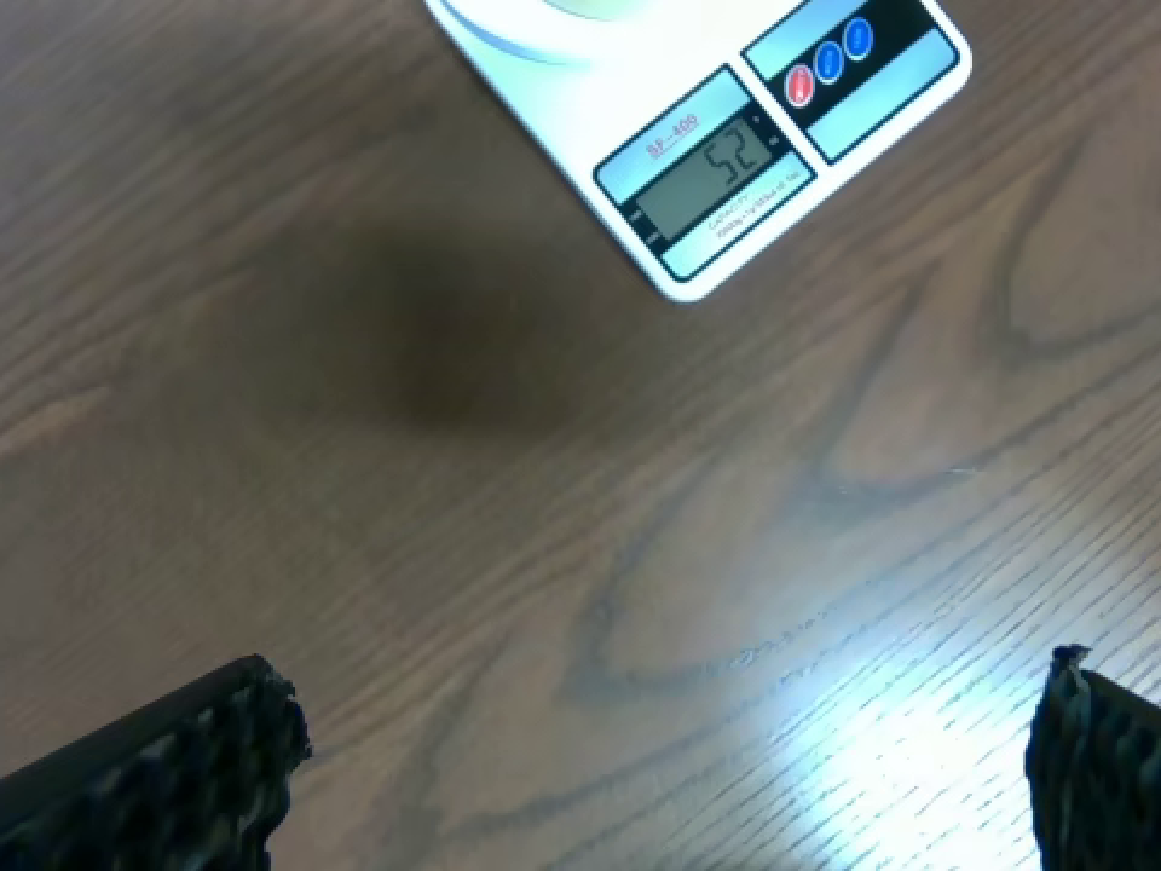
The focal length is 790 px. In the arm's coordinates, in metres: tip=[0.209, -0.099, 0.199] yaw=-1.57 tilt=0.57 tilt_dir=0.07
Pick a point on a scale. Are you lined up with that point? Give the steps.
Scale: pixel (707, 107)
Where the gripper would land: (691, 588)
Gap right in the picture ≈ 0.005 m
Gap up in the picture ≈ 0.181 m
Picture right, in the arm's axes = (cos(yaw), sin(yaw)) = (cos(-1.57), sin(-1.57)) = (0.001, -1.000)
Picture up, in the arm's axes = (-sin(yaw), cos(yaw)) = (1.000, 0.001)
Move = gap right · picture right + gap up · picture up = 0.005 · (0.001, -1.000) + 0.181 · (1.000, 0.001) = (0.181, -0.005) m
Target = tip + move = (0.209, -0.099) + (0.181, -0.005) = (0.390, -0.104) m
Distance to move = √(0.181² + (-0.005)²) = 0.181 m
Lined up (within 0.02 m)? 0.181 ≥ 0.02, so no
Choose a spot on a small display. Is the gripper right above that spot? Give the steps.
Small display: pixel (729, 158)
Where the gripper would land: (691, 588)
Gap right in the picture ≈ 0.014 m
Gap up in the picture ≈ 0.162 m
Picture right, in the arm's axes = (cos(yaw), sin(yaw)) = (cos(-1.57), sin(-1.57)) = (0.001, -1.000)
Picture up, in the arm's axes = (-sin(yaw), cos(yaw)) = (1.000, 0.001)
Move = gap right · picture right + gap up · picture up = 0.014 · (0.001, -1.000) + 0.162 · (1.000, 0.001) = (0.162, -0.014) m
Target = tip + move = (0.209, -0.099) + (0.162, -0.014) = (0.371, -0.113) m
Distance to move = √(0.162² + (-0.014)²) = 0.163 m
Lined up (within 0.02 m)? 0.163 ≥ 0.02, so no
